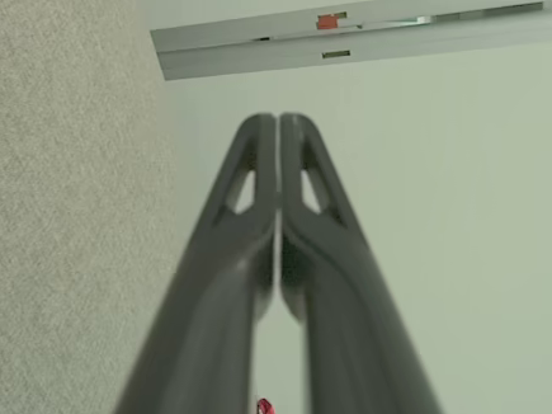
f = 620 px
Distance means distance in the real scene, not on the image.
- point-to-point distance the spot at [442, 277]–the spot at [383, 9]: 45.3 centimeters
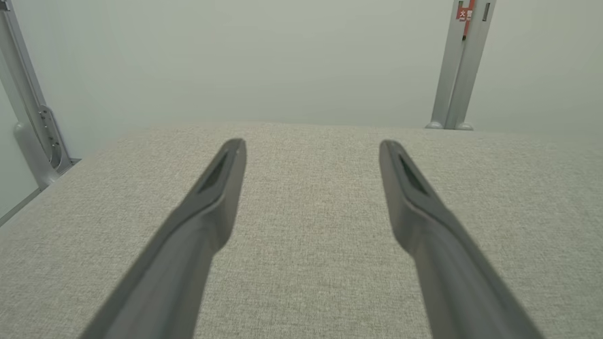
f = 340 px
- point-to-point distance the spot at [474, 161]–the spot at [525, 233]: 11.1 centimeters
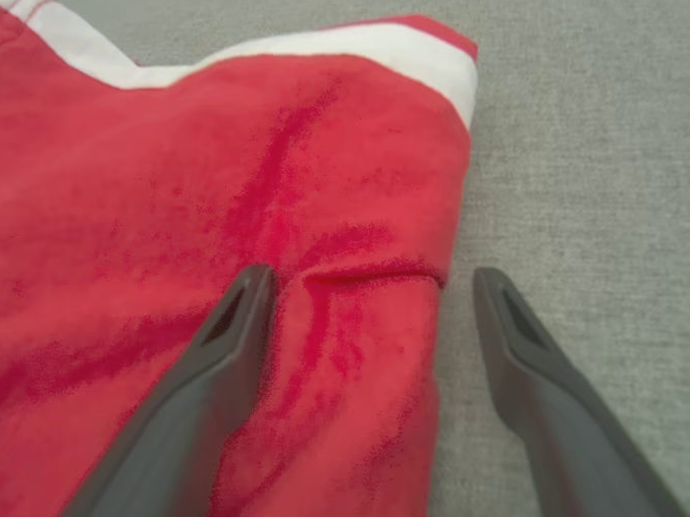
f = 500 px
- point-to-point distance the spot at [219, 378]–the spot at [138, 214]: 4.4 centimeters
